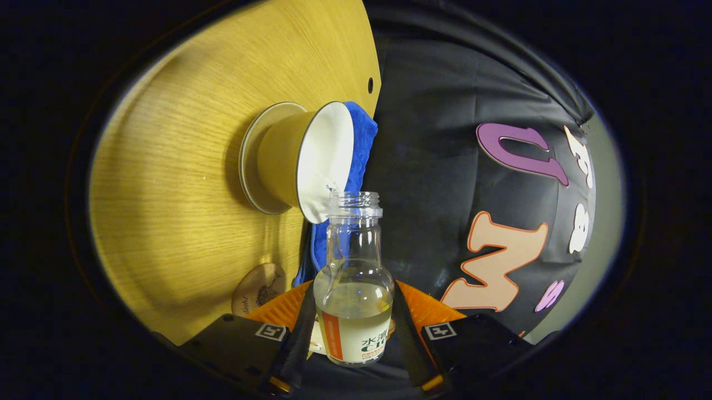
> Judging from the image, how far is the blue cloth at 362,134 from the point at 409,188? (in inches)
~9.4 inches
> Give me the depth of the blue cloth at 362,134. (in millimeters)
~342 millimeters
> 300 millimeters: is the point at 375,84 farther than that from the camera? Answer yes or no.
yes
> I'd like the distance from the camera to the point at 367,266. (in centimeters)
~10.1 centimeters
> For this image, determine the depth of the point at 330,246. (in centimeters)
~10.5 centimeters
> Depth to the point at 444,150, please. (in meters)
~0.481 meters
